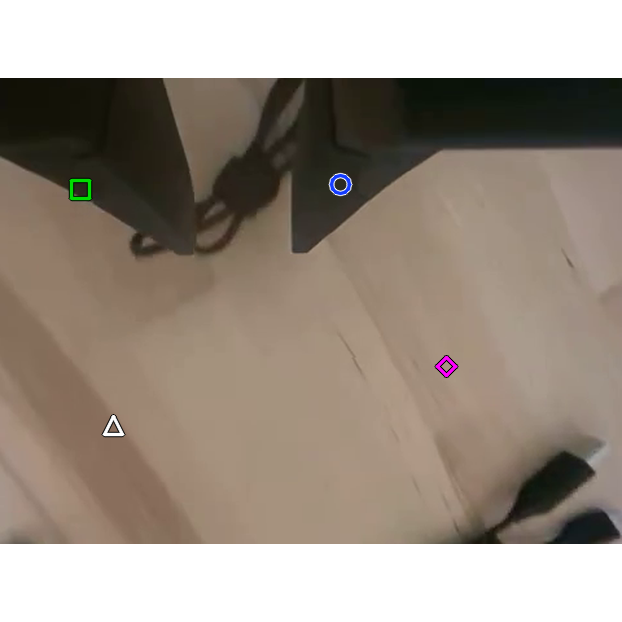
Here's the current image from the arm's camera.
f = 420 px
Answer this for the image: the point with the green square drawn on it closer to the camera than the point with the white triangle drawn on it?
yes

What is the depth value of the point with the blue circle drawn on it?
68 mm

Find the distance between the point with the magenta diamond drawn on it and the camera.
185 mm

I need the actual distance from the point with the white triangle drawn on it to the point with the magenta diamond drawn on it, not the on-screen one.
143 mm

